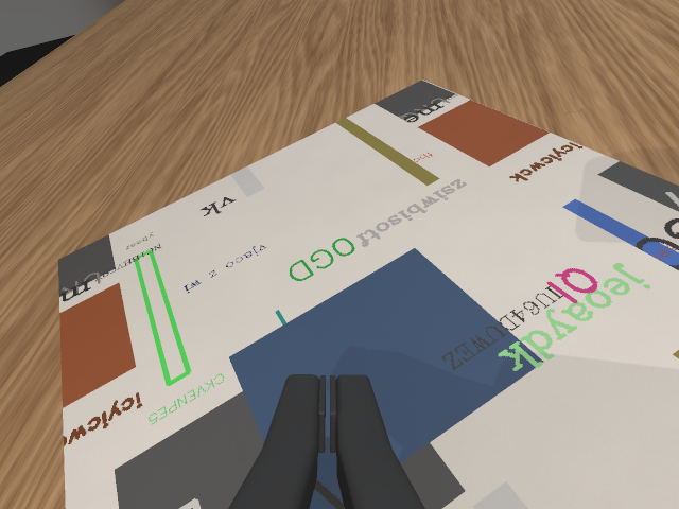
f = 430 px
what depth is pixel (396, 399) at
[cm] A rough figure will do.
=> 12
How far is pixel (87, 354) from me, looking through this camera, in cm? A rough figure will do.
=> 16
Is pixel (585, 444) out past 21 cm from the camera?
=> no
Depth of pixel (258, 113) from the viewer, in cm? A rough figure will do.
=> 27
